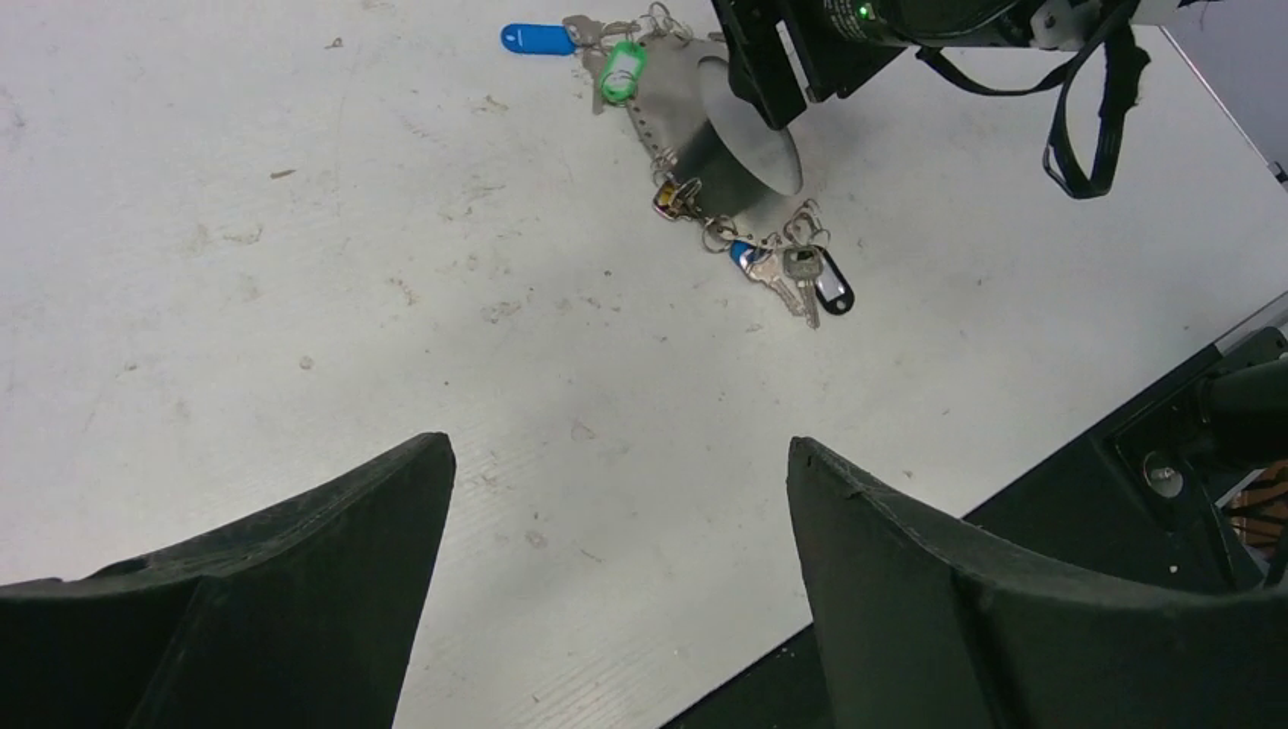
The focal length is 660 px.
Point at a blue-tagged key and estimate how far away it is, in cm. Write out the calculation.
Position in the image: (529, 38)
Edges: (501, 38), (573, 41)
Span in the image = √((573 - 501)² + (41 - 38)²) = 72 px
Real span ≈ 4.5 cm
Depth = focal length × real span / span in the image = 660 × 4.5 / 72 = 41.2 cm
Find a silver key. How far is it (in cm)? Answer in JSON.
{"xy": [802, 261], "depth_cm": 41.3}
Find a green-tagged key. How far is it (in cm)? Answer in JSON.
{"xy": [628, 59], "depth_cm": 42.0}
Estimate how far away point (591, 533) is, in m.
0.336
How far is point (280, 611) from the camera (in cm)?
8.0
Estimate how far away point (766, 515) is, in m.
0.359
